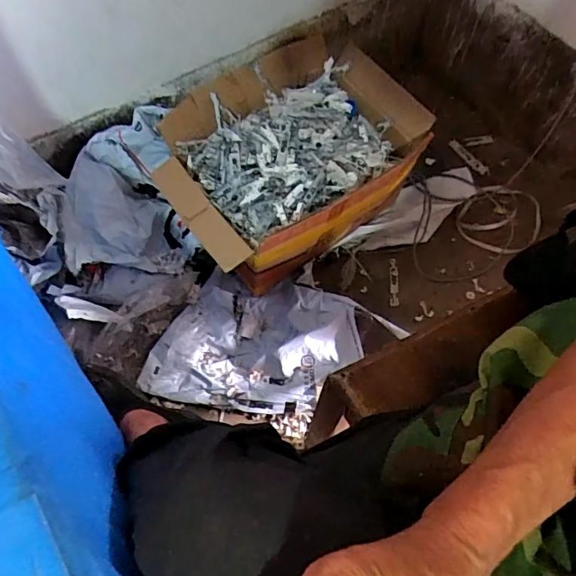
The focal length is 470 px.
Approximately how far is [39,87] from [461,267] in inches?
36.00

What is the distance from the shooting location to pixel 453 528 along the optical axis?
272 mm

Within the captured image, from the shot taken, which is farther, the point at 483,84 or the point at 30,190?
the point at 483,84

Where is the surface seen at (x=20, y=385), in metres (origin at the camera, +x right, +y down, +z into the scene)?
(-0.208, 0.076, 0.368)

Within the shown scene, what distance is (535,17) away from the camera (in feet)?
3.572

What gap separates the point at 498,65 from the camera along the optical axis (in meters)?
1.135

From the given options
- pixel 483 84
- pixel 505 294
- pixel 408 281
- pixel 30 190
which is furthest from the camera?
pixel 483 84

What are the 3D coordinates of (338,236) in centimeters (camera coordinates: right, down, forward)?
(11.1, -11.3, 103.6)

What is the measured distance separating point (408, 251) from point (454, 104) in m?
0.460

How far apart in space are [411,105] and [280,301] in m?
0.491

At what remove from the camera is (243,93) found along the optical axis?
3.209ft

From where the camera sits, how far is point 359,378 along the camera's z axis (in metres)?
0.546

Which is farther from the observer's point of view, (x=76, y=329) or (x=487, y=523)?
(x=76, y=329)

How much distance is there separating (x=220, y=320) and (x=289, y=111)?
1.499ft

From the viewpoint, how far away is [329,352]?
36.38 inches

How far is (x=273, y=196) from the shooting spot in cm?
89.7

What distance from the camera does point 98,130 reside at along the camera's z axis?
92.3cm

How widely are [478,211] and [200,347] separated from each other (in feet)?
2.363

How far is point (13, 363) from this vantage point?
1.253 ft

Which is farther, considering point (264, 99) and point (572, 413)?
point (264, 99)

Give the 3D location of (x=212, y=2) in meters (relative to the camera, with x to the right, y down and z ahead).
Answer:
(-0.156, -0.588, 0.975)

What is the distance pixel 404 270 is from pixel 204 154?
0.511m

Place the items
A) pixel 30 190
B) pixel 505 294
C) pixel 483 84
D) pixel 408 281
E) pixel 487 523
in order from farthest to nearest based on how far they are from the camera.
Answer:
pixel 483 84, pixel 408 281, pixel 30 190, pixel 505 294, pixel 487 523
